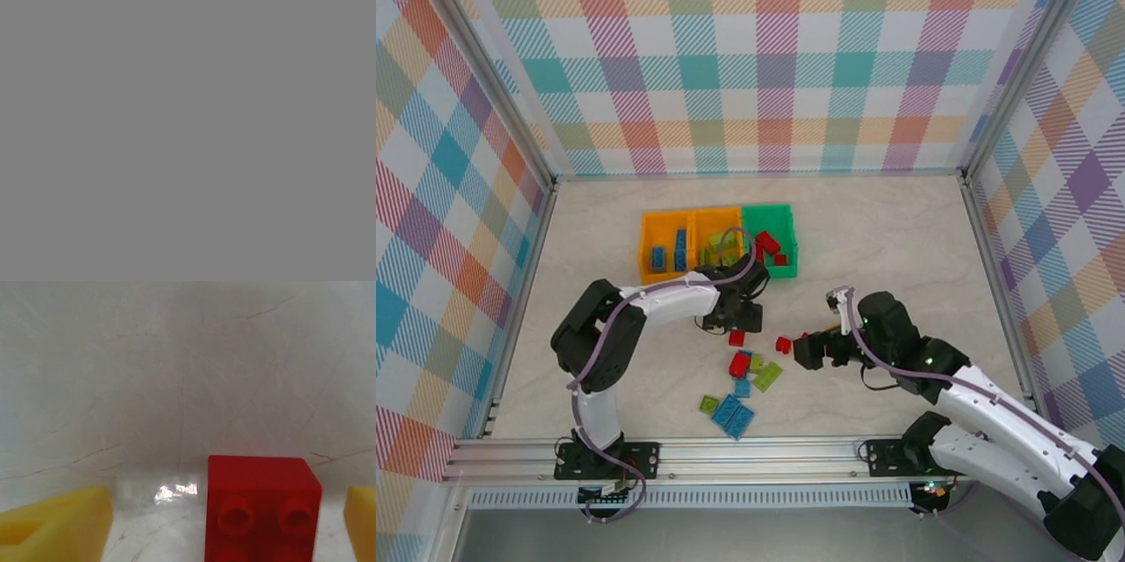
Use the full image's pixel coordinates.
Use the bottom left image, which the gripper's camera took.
**Question:** Please tell me the depth of the red lego at column 262, row 511 as seen from the camera.
**Answer:** Roughly 8 centimeters

